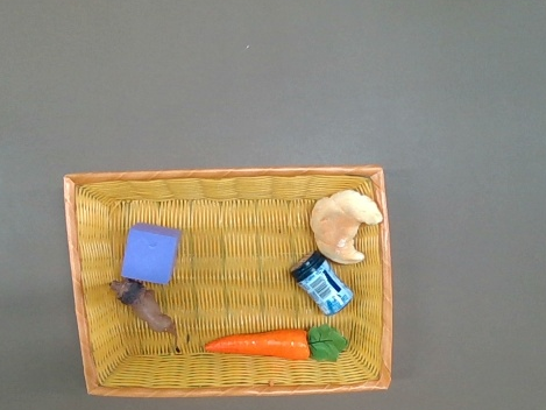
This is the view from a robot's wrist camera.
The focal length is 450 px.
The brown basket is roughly 397 mm across.
